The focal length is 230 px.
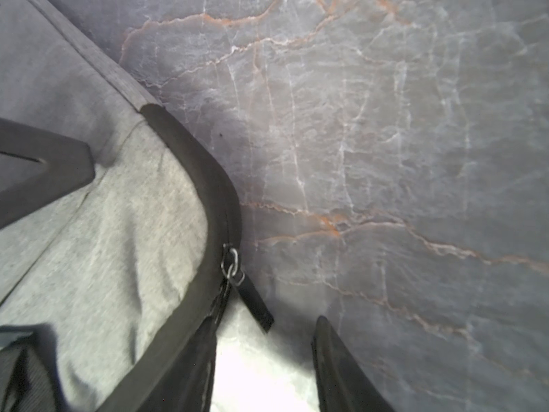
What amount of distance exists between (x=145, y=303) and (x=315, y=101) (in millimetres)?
116

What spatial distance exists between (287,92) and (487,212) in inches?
3.56

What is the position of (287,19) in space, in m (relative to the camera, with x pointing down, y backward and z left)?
(-0.086, -0.113, -0.006)

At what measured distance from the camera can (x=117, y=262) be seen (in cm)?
10.2

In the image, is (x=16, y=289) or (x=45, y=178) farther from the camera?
(x=16, y=289)

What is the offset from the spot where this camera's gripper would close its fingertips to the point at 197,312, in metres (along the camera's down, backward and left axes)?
(-0.005, -0.006, 0.029)

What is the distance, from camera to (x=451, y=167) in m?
0.092

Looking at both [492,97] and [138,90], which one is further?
[138,90]

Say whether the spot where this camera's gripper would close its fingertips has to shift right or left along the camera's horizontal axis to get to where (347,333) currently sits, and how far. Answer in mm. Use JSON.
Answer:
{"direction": "right", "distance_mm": 35}

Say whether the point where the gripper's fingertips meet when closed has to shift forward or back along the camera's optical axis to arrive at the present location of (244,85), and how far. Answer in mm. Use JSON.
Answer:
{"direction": "forward", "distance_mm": 22}

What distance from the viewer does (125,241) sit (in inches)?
4.04

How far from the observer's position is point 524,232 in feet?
0.278

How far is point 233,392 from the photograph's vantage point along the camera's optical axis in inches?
4.29

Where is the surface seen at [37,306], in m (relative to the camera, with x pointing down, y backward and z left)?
(0.047, -0.108, 0.119)

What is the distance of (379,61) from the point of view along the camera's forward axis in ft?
0.329

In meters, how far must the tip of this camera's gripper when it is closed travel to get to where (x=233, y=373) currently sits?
0.031

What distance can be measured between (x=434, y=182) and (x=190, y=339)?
10.7 cm

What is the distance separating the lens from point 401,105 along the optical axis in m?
0.097

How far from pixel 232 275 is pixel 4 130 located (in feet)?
0.329

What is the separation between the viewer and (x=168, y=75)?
0.131 meters

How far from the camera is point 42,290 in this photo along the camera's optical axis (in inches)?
4.23

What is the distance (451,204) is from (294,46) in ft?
0.304

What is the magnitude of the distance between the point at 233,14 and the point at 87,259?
13.8cm

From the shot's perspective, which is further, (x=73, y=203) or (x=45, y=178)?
(x=73, y=203)

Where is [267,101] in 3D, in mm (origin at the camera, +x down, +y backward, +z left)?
(-48, -113, 4)
